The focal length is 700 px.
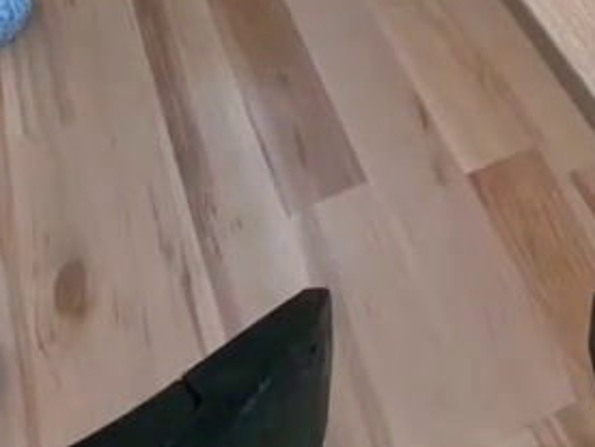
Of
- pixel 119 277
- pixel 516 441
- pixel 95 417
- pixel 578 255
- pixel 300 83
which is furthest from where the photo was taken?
pixel 300 83

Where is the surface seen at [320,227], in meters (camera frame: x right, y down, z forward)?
(0.012, 0.002, 0.345)

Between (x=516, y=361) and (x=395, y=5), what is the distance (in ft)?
0.733

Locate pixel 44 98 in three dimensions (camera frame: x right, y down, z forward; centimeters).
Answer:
(-14.7, -7.4, 43.6)

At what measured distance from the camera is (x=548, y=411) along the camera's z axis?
275 millimetres

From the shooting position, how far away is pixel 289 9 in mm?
423

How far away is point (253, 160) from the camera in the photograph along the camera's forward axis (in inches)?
14.78

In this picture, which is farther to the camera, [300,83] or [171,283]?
[300,83]

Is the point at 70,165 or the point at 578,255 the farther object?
the point at 70,165

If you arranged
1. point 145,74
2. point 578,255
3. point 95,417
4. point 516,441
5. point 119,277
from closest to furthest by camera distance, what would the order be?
point 516,441 → point 578,255 → point 95,417 → point 119,277 → point 145,74

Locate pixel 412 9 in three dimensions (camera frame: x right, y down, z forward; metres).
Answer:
(0.068, -0.125, 0.399)

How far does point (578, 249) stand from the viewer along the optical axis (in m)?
0.303

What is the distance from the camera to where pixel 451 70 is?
1.215ft

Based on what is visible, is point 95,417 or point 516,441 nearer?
point 516,441

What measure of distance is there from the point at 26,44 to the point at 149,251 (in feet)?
0.613

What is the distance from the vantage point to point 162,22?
1.459 ft

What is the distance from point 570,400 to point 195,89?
26.3 centimetres

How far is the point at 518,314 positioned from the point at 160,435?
257 mm

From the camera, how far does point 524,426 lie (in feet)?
0.903

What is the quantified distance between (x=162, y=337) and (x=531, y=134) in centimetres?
20.3

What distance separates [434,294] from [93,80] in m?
0.247

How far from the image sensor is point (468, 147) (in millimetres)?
344

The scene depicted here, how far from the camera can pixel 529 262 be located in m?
0.307
